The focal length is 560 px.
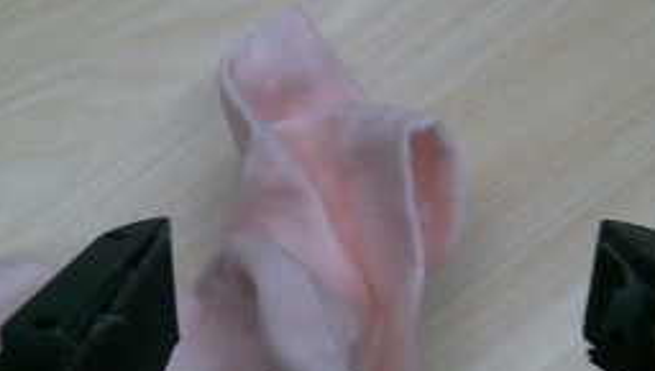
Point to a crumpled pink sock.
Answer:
[341,287]

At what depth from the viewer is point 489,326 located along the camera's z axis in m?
0.154

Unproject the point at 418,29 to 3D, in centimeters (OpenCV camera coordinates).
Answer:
(2.9, -5.0, 18.2)

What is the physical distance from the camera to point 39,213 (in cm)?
15.7

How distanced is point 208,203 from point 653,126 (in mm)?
140

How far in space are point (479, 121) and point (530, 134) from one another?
0.016 meters

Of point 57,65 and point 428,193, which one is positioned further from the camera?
point 57,65

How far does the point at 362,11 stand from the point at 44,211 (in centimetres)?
11.4

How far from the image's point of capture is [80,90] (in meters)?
0.169

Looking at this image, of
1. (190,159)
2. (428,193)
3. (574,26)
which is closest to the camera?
(428,193)

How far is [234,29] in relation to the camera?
0.179 m

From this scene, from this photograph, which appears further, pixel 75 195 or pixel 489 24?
pixel 489 24

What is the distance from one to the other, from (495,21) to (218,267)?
119 mm

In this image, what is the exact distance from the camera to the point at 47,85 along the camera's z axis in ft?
0.555

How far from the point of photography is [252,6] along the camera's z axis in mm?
182

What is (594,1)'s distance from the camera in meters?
0.189

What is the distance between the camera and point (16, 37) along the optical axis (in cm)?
17.4

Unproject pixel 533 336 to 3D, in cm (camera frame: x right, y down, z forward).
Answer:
(5.8, 4.3, 15.4)
